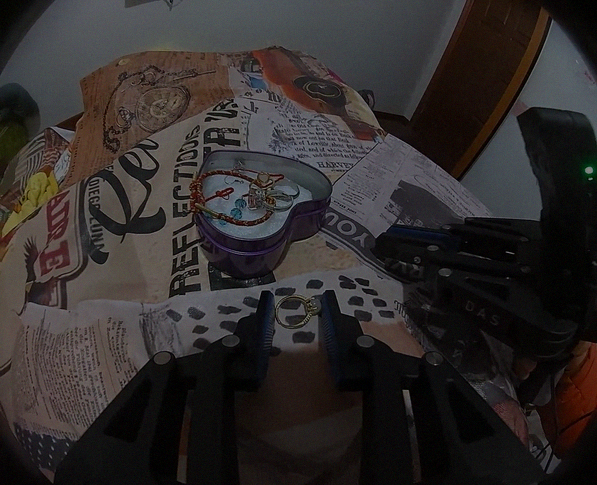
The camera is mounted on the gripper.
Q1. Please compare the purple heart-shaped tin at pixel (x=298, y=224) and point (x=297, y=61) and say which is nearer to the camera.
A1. The purple heart-shaped tin at pixel (x=298, y=224).

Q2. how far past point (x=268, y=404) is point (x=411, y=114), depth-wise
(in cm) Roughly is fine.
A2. Approx. 170 cm.

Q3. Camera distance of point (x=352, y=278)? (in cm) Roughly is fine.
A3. Approx. 15 cm.

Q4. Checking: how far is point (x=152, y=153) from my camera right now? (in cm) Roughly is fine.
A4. Approx. 22 cm.

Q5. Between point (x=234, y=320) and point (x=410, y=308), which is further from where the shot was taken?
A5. Point (x=410, y=308).

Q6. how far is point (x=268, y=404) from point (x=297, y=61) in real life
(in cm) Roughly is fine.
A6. Approx. 78 cm.

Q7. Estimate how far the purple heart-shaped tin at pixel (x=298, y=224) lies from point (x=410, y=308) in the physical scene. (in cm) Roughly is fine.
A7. Approx. 9 cm.

